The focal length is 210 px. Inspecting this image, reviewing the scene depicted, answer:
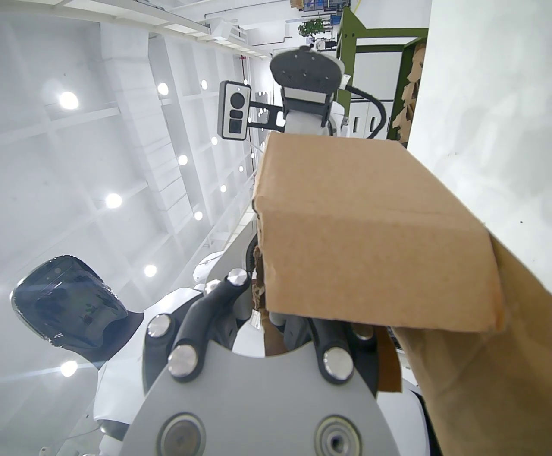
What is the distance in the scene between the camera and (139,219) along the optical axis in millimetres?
3836

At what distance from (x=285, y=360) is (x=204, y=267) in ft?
1.898

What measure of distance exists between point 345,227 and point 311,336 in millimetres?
39

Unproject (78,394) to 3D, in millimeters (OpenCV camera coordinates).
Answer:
(-2905, 2686, 2756)

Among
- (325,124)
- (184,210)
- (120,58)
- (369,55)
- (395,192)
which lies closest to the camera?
(395,192)

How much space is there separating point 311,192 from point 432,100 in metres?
0.517

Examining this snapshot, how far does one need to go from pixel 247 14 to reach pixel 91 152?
3850 millimetres

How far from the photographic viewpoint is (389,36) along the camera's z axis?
593mm

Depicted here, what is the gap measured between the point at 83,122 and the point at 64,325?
386.8 cm

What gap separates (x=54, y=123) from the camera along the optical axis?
8.431 feet

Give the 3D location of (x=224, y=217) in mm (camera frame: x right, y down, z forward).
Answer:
(-1286, -24, 5825)

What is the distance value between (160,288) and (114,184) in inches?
86.13

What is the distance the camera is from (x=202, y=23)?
3943 mm

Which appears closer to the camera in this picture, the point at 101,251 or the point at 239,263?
the point at 239,263

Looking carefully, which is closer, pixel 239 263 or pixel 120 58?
pixel 239 263

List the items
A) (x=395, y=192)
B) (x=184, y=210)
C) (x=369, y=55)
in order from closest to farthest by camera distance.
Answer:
(x=395, y=192)
(x=369, y=55)
(x=184, y=210)

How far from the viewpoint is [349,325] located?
0.069 m

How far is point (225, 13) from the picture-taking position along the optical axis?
12.540 feet

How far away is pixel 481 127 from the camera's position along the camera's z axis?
0.897 ft

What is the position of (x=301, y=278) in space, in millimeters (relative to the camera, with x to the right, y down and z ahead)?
(9, 18, 61)

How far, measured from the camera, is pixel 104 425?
302 mm

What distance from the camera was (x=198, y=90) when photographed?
4.553m

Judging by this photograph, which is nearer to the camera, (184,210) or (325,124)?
(325,124)
